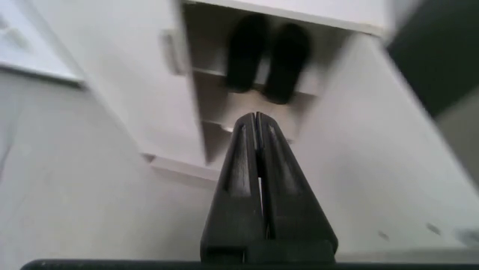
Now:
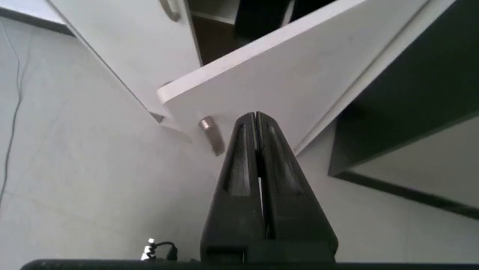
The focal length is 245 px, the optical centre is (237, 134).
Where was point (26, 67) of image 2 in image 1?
[25, 114]
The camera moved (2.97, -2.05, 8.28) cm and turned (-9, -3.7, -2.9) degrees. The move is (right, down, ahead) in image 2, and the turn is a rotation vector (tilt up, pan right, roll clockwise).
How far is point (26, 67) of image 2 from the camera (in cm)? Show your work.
Same point in image 1: (25, 114)
Lens distortion: small
Corrected for the turn = (25, 114) rotated by (9, 3.7, 2.9) degrees = (48, 66)
Disparity in x = 48 - 26 = 22 px
Pixels from centre = 48 - 237 = -189 px
Depth = (focal length * move right - pixels from centre * move ahead) / disparity = (245 * 2.97 - (-189) * 8.28) / 22 = (727.65 - (-1564.92)) / 22 = 2292.57 / 22 = 104.2 cm
